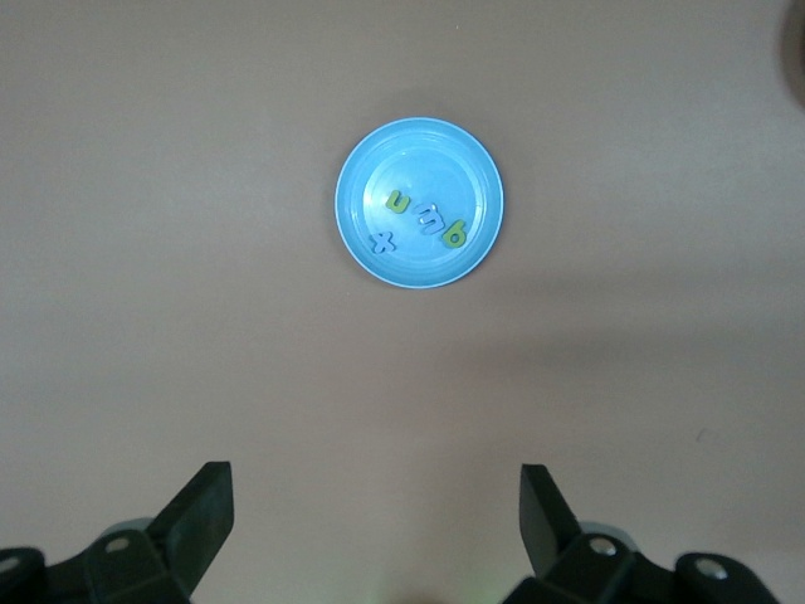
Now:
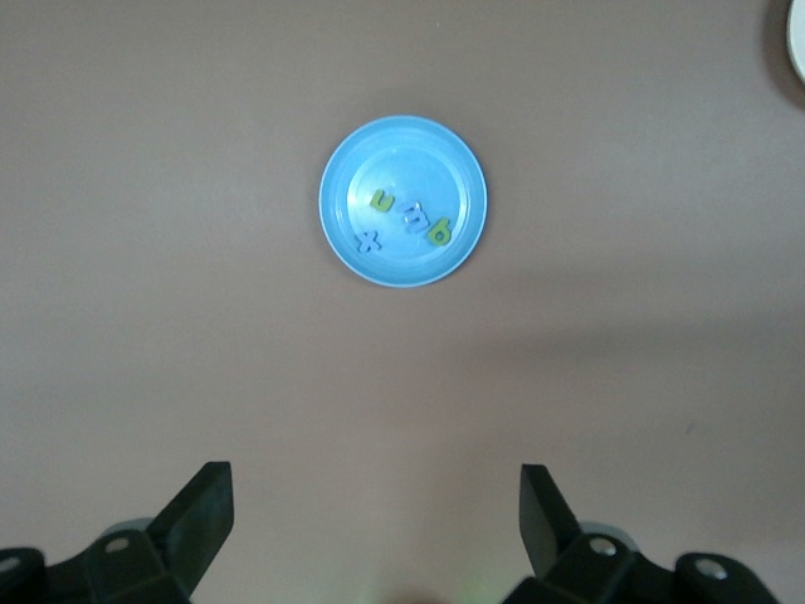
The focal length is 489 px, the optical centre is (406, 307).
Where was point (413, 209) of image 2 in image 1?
[428, 211]
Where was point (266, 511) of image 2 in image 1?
[273, 511]
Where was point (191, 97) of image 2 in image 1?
[209, 94]
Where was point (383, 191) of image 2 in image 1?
[399, 192]
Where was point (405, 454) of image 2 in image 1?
[415, 456]
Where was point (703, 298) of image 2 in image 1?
[716, 305]
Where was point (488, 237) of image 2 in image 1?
[503, 240]
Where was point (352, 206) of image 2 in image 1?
[368, 207]
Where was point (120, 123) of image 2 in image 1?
[136, 119]
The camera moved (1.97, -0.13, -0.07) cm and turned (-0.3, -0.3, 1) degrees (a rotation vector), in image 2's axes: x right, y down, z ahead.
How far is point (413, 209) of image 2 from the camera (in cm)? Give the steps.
Match in image 1: (428, 211)
Lens distortion: small
Corrected for the turn = (428, 211) rotated by (0.3, 0.3, -1) degrees = (429, 208)
Disparity in x = 429 - 413 = 16 px
Pixels from centre = 429 - 406 = 23 px
Depth = (focal length * move right - pixels from centre * move ahead) / disparity = (489 * 1.97 - 23 * (-0.07)) / 16 = (963.33 - (-1.61)) / 16 = 964.94 / 16 = 60.3 cm
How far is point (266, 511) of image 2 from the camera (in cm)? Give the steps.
Match in image 1: (273, 511)
Lens distortion: small
Corrected for the turn = (273, 511) rotated by (0.3, 0.3, -1) degrees = (280, 510)
Disparity in x = 280 - 266 = 14 px
Pixels from centre = 280 - 406 = -126 px
Depth = (focal length * move right - pixels from centre * move ahead) / disparity = (489 * 1.97 - (-126) * (-0.07)) / 14 = (963.33 - 8.82) / 14 = 954.51 / 14 = 68.2 cm
